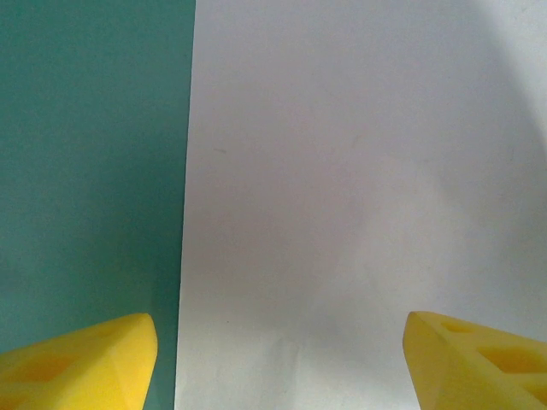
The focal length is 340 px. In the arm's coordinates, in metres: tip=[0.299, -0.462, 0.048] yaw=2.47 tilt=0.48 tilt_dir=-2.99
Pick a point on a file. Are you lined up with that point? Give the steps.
File: at (359, 189)
Where the gripper would land: (257, 300)
Gap right in the picture ≈ 0.038 m
Gap up in the picture ≈ 0.037 m
Picture right, in the arm's axes = (cos(yaw), sin(yaw)) = (cos(2.47), sin(2.47)) = (-0.783, 0.622)
Picture up, in the arm's axes = (-sin(yaw), cos(yaw)) = (-0.622, -0.783)
Move = gap right × picture right + gap up × picture up = 0.038 × (-0.783, 0.622) + 0.037 × (-0.622, -0.783) = (-0.053, -0.005) m
Goal = tip + move = (0.299, -0.462) + (-0.053, -0.005) = (0.246, -0.467) m
Distance to move = √((-0.053)² + (-0.005)²) = 0.053 m
Lined up (within 0.02 m)? 0.053 ≥ 0.02, so no
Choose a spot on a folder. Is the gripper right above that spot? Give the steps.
Folder: at (86, 171)
Where the gripper would land: (257, 300)
Gap right in the picture ≈ -0.049 m
Gap up in the picture ≈ 0.045 m
Picture right, in the arm's axes = (cos(yaw), sin(yaw)) = (cos(2.47), sin(2.47)) = (-0.783, 0.622)
Picture up, in the arm's axes = (-sin(yaw), cos(yaw)) = (-0.622, -0.783)
Move = gap right × picture right + gap up × picture up = -0.049 × (-0.783, 0.622) + 0.045 × (-0.622, -0.783) = (0.010, -0.066) m
Goal = tip + move = (0.299, -0.462) + (0.010, -0.066) = (0.309, -0.528) m
Distance to move = √(0.010² + (-0.066)²) = 0.067 m
Lined up (within 0.02 m)? 0.067 ≥ 0.02, so no
